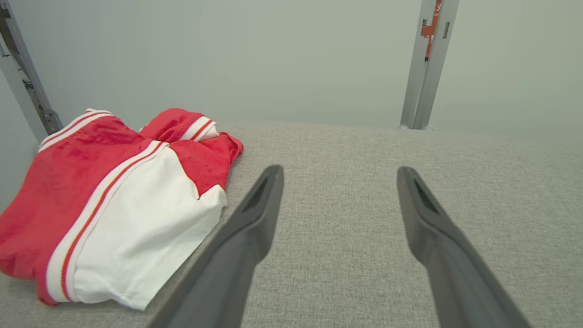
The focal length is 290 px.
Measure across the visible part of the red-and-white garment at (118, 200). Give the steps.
True size: about 22.0 cm
Edge pixels: (54, 305), (175, 109)
Size in the image = sqrt((175 - 54)^2 + (305 - 109)^2) = 230 px
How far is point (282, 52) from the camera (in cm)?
68.2
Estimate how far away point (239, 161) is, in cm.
34.4
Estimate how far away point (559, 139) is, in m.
0.78
